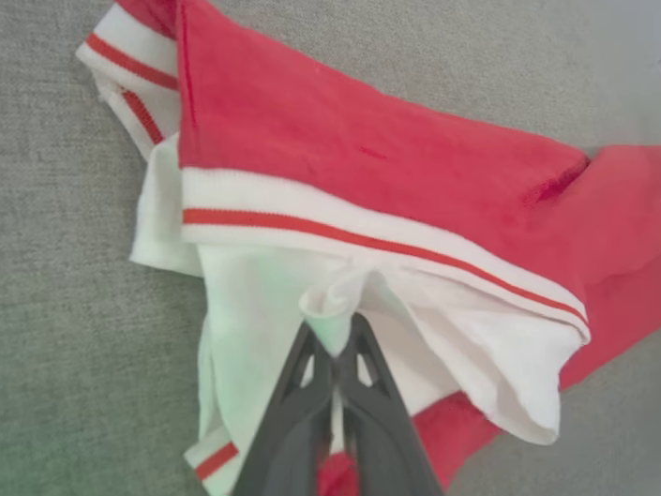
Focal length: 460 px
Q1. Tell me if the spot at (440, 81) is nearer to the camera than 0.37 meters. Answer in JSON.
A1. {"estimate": true}

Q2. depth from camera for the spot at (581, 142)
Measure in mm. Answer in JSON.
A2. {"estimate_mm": 297}

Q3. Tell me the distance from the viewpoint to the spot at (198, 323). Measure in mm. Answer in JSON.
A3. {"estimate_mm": 147}

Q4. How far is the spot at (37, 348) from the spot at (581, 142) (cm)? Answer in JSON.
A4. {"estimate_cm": 31.4}

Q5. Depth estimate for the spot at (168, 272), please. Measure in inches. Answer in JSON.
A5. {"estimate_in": 5.8}

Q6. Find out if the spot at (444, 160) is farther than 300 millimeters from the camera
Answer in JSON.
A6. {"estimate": false}

